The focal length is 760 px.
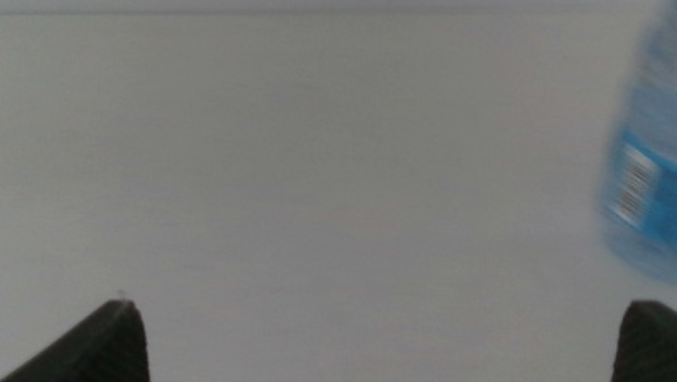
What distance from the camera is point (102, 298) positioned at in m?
0.328

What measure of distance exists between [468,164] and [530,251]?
0.066 metres

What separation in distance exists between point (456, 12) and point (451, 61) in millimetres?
67

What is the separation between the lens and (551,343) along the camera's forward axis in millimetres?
301

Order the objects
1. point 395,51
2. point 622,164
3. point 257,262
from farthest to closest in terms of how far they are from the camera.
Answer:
point 395,51, point 257,262, point 622,164

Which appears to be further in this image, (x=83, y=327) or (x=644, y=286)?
(x=644, y=286)

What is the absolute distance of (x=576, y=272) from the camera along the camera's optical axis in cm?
32.9

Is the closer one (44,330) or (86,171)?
(44,330)

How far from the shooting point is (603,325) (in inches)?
12.12

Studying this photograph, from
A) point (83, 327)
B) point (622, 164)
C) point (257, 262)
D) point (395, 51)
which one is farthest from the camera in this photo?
point (395, 51)

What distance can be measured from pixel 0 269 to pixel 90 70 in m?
0.173

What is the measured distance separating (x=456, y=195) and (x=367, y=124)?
0.075 meters

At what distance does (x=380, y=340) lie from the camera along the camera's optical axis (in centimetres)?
30.5

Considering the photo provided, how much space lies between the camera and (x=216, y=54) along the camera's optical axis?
0.486 meters

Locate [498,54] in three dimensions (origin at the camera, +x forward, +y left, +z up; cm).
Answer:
(47.3, -10.0, 8.5)

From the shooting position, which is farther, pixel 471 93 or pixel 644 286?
pixel 471 93

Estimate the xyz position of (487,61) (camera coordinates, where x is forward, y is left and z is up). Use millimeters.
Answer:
(466, -91, 79)

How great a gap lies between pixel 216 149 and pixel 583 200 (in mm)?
188

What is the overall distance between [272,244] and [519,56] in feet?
0.706

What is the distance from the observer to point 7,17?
1.755 feet

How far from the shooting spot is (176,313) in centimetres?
31.9

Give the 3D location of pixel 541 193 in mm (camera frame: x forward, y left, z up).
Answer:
(370, -98, -1)

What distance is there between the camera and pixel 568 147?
1.300 ft
